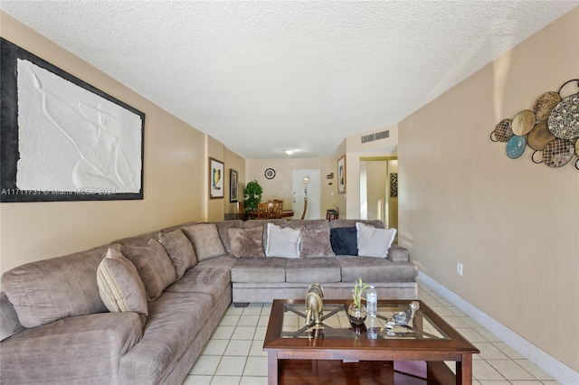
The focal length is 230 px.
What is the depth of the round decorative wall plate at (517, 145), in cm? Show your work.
Edges: (515, 135), (515, 159)
Physical size ≈ 19.0 cm
Apparent size = 159 - 135 = 24 px
Depth = focal length × physical size / apparent size = 230 × 19.0 / 24 = 182.1 cm
